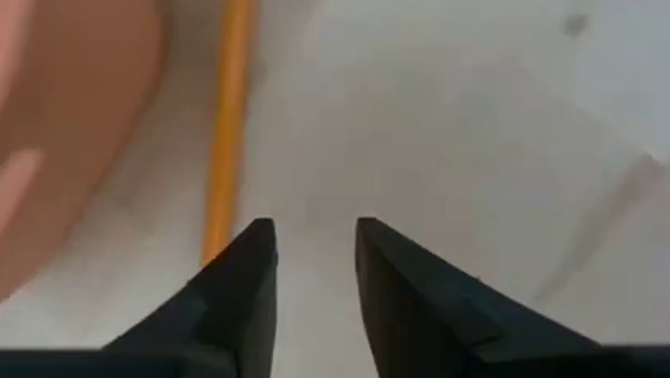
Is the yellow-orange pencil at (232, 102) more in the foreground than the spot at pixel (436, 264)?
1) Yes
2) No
2
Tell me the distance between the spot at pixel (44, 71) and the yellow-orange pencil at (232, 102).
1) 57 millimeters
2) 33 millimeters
1
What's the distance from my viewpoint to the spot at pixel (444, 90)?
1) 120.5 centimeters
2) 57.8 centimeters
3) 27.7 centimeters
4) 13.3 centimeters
4
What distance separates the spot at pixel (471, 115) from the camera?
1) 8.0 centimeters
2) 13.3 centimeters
2
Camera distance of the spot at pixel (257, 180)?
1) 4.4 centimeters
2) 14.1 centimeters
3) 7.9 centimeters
2
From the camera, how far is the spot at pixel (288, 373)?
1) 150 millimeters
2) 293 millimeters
1
